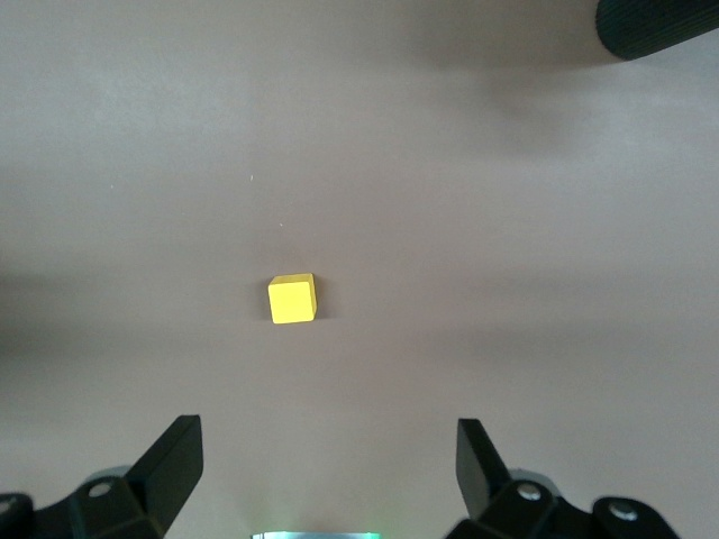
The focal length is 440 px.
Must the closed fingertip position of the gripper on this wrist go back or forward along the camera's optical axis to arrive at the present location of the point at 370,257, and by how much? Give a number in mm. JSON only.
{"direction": "forward", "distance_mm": 397}

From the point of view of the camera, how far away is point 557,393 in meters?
0.61

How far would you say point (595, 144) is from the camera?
0.53 m

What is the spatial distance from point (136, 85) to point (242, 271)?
9.90 inches

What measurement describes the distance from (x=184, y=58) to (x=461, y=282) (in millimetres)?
432

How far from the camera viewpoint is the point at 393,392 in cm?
60.5

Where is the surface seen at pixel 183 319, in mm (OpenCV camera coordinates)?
(-238, 64, 577)

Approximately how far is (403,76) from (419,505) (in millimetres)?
601

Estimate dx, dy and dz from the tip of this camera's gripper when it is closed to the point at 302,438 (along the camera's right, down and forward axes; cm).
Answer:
(-7.4, 18.0, 45.7)

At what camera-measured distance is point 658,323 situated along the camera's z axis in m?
0.59

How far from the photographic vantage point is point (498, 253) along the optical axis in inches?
22.10

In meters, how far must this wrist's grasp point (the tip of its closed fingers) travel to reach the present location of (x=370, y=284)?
0.41

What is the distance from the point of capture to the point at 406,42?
50.2 centimetres

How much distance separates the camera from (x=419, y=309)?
22.73 inches

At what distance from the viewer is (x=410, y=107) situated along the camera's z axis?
0.52 m

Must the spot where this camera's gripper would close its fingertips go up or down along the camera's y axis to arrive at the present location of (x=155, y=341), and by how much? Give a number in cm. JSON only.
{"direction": "down", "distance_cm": 3.6}

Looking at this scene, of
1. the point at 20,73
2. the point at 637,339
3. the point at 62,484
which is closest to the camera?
the point at 20,73

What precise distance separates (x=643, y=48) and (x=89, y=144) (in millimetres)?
647

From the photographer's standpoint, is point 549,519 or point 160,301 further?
point 160,301

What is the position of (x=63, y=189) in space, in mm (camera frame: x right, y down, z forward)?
(-371, -102, 535)

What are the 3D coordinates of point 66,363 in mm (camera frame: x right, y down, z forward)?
(-404, 126, 589)

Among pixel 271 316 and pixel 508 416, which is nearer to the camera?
pixel 271 316

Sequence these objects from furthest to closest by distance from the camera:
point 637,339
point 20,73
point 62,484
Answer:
1. point 62,484
2. point 637,339
3. point 20,73

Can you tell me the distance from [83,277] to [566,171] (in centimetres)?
63.2

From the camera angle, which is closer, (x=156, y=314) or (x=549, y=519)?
(x=549, y=519)

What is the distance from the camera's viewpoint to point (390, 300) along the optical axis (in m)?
0.57

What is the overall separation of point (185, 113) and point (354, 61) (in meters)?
0.21
